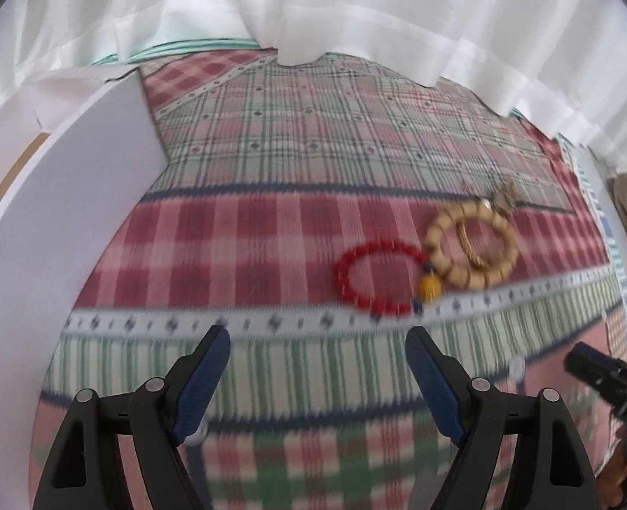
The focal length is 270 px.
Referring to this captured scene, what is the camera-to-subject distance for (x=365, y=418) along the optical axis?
0.141m

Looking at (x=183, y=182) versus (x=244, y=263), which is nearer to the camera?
(x=244, y=263)

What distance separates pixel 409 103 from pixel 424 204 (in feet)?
0.535

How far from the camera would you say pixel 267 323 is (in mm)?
159

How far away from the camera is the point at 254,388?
141 millimetres

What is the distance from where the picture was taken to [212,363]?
0.089m

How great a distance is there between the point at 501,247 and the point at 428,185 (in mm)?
93

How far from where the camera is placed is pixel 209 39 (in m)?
0.300

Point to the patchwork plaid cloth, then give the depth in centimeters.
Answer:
(275, 166), 21.0 centimeters

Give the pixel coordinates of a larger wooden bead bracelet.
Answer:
(471,280)

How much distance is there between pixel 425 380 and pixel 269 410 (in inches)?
3.78

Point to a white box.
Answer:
(79,214)

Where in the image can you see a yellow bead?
[430, 290]

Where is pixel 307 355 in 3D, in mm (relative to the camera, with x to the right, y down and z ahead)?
(-3, 60, 154)

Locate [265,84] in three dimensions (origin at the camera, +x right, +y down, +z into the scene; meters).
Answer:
(-0.056, -0.198, 0.264)

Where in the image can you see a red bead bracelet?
[343, 275]

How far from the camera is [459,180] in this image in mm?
236

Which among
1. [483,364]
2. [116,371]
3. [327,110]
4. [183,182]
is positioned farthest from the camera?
[327,110]

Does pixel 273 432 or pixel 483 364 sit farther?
pixel 483 364

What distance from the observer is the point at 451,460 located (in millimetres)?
128

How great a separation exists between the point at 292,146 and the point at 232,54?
0.229m

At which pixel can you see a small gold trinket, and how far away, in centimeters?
[504,196], 23.7 centimeters

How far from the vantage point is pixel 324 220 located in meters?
0.194
